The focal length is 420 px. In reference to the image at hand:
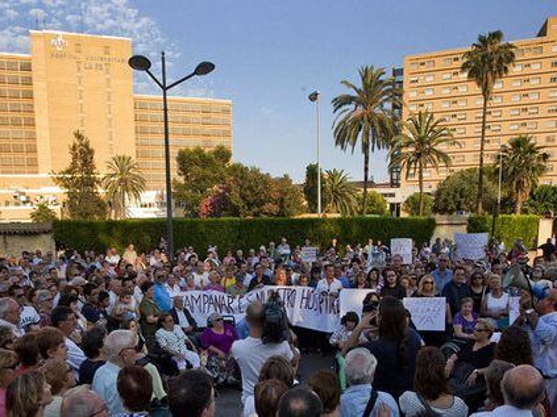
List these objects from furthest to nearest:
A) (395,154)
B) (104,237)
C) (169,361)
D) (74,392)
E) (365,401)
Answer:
(395,154)
(104,237)
(169,361)
(365,401)
(74,392)

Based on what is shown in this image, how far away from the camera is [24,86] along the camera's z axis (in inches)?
2893

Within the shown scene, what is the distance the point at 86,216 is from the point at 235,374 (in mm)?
45592

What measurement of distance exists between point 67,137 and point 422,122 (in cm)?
6448

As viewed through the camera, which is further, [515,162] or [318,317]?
[515,162]

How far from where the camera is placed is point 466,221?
30.7m

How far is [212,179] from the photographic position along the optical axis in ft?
201

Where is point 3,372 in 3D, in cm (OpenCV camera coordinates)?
(-191, 114, 267)

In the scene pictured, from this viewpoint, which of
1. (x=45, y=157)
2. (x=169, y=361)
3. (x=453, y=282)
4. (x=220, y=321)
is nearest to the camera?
(x=169, y=361)

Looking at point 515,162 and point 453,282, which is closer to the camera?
point 453,282

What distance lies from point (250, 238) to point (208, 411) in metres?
23.3

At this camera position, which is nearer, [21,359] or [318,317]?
[21,359]

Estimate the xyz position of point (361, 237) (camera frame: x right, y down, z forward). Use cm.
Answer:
(522, 190, 2810)

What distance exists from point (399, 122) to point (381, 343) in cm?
3054

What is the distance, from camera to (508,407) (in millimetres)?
2679

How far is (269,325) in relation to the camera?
358 cm

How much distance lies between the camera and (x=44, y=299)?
5.97 metres

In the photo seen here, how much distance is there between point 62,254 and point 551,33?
9626cm

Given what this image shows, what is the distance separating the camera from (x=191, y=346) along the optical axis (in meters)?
5.70

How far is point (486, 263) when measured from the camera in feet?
45.0

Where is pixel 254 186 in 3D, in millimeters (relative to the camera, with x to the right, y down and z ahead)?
(-2507, -2161, 40423)

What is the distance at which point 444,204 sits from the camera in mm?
55320

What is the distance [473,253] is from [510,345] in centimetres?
1157
